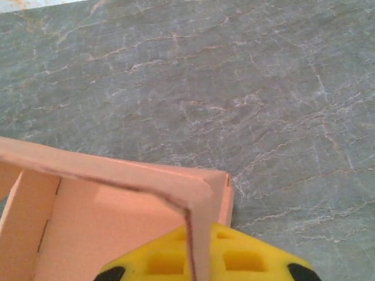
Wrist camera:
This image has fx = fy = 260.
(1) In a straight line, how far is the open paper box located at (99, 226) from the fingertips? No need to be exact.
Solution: About 154 mm.
